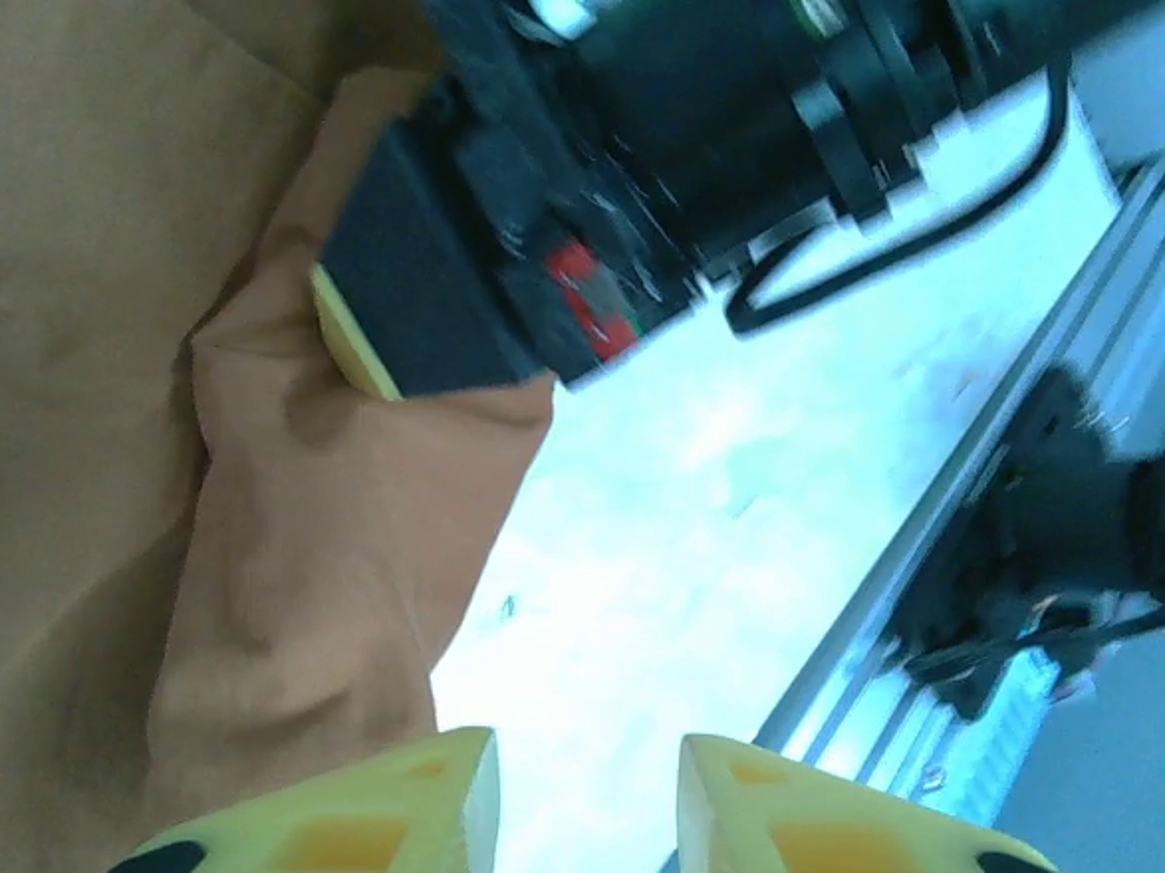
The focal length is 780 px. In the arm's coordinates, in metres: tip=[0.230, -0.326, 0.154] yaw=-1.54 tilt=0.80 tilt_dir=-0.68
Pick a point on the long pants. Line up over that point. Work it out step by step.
Long pants: pixel (126, 397)
Where the gripper would land: (342, 673)
Offset right in the picture ≈ -0.046 m
Offset up in the picture ≈ 0.065 m
Picture right, in the arm's axes = (cos(yaw), sin(yaw)) = (cos(-1.54), sin(-1.54)) = (0.031, -1.000)
Picture up, in the arm's axes = (-sin(yaw), cos(yaw)) = (1.000, 0.031)
Move = offset right * picture right + offset up * picture up = -0.046 * (0.031, -1.000) + 0.065 * (1.000, 0.031) = (0.064, 0.048) m
Goal = tip + move = (0.230, -0.326) + (0.064, 0.048) = (0.294, -0.278) m
Length of the move = sqrt(0.064^2 + 0.048^2) = 0.080 m
Lined up before moving (within 0.02 m)? 0.080 >= 0.02, so no
